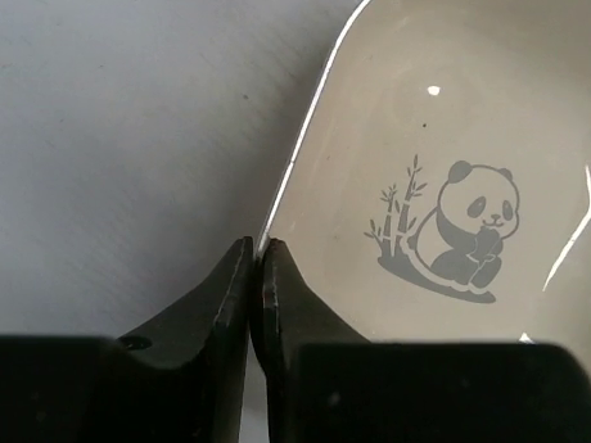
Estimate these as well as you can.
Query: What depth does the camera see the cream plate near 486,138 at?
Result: It's about 179 mm away.
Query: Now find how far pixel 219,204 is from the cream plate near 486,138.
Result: That's roughly 97 mm.
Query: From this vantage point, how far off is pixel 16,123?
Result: Estimated at 158 mm.
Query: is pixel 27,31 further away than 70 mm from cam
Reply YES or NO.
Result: YES
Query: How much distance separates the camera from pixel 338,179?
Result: Depth: 174 mm.
